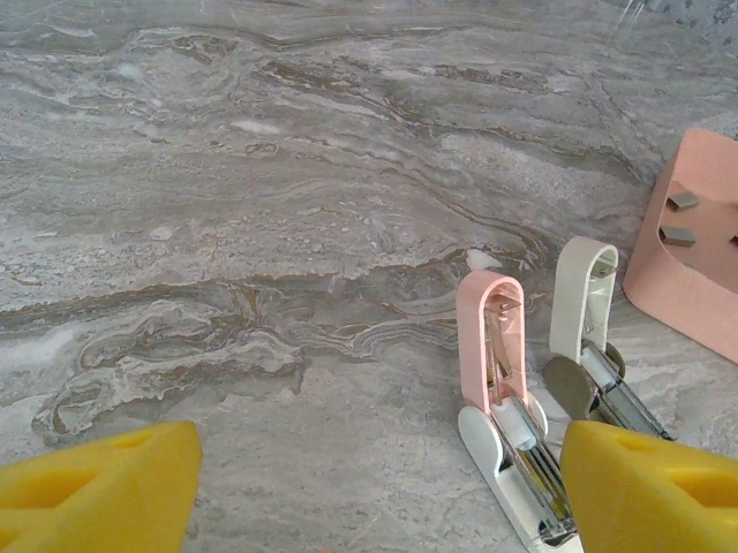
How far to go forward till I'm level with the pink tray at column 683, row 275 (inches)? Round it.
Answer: 6
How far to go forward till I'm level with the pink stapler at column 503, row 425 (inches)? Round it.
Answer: 3
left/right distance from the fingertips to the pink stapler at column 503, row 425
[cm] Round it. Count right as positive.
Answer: 5
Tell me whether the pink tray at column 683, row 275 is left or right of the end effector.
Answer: right
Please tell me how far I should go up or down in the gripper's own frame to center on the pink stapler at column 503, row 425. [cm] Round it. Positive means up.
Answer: -6
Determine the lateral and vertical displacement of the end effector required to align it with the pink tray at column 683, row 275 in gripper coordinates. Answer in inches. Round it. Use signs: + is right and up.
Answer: 6, -1
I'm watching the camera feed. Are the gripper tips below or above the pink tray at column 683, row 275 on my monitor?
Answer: below
